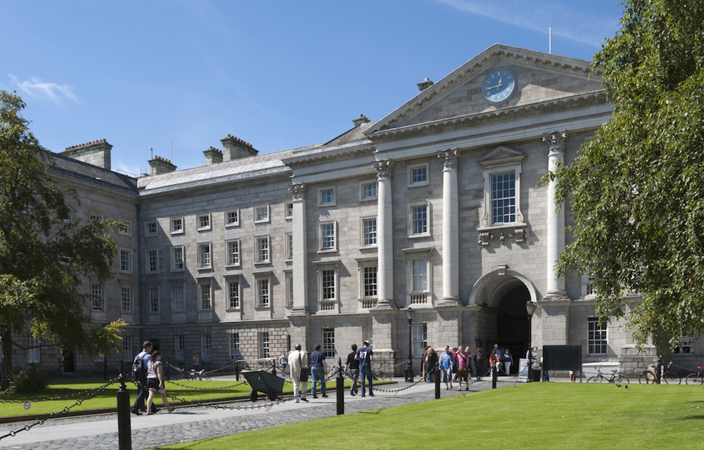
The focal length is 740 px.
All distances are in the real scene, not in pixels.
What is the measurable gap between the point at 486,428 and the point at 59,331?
2191cm

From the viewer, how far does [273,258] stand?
172 ft

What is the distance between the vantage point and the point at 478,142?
4228 centimetres

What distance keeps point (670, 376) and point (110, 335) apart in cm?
2660

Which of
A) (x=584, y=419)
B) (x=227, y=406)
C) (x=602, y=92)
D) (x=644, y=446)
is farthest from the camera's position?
(x=602, y=92)

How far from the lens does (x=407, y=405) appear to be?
2170 centimetres

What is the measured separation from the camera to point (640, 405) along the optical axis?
19.8m

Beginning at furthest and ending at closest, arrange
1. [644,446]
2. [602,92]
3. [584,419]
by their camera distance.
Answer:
[602,92] → [584,419] → [644,446]

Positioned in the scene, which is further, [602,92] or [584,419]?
[602,92]

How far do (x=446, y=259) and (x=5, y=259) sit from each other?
23.2 m

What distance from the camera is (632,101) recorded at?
18.4 metres

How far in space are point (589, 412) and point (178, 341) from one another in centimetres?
4256

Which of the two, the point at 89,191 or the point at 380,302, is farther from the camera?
the point at 89,191

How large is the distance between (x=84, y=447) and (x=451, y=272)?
3061 centimetres

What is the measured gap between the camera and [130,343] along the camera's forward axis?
56750 mm

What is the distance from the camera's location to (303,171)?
49.3m

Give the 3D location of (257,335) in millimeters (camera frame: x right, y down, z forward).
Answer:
(-6731, 7824, 52406)

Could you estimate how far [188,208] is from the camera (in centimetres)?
5647

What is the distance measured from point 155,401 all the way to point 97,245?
11.6 metres

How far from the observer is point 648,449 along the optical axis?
11719mm

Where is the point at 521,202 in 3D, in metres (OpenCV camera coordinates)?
(9.45, -1.24, 41.12)

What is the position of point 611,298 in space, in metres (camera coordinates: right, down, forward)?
(7.07, 2.01, 20.11)

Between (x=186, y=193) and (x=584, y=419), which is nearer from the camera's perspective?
(x=584, y=419)
